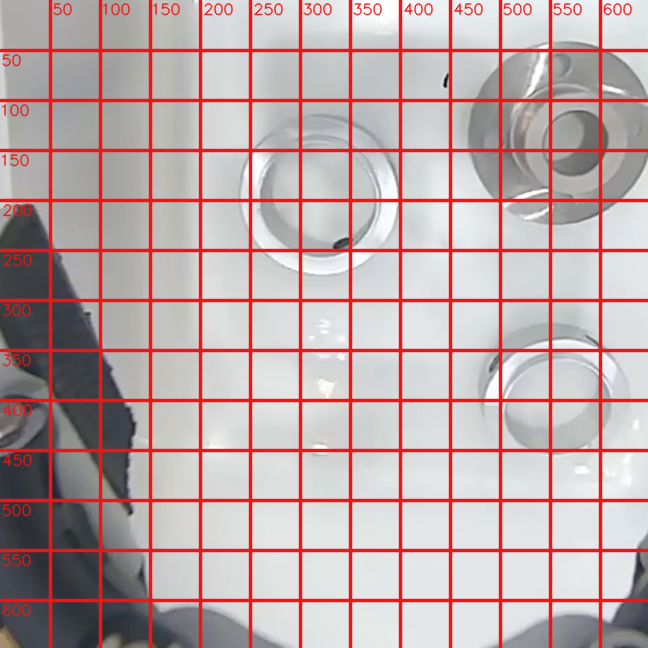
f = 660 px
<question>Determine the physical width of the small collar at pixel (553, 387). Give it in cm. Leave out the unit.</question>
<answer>5</answer>
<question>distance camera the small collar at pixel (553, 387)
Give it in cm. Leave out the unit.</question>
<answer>23</answer>
